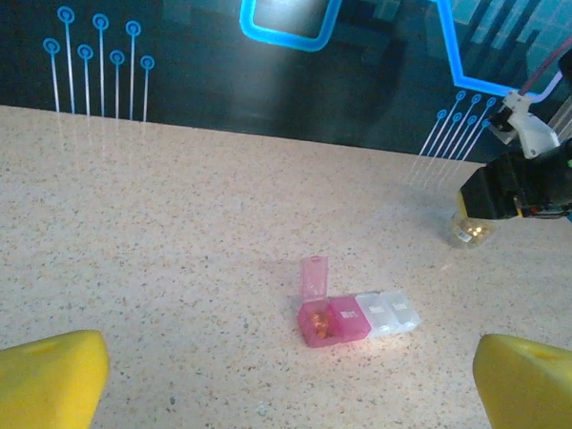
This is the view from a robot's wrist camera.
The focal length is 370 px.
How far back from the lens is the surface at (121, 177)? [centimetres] ~42.7 cm
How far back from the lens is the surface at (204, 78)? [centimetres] ~52.1 cm
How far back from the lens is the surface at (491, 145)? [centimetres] ~75.2 cm
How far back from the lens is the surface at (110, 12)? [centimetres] ~44.3 cm
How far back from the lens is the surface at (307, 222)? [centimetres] ~45.7 cm
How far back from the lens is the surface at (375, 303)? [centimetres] ~35.2 cm
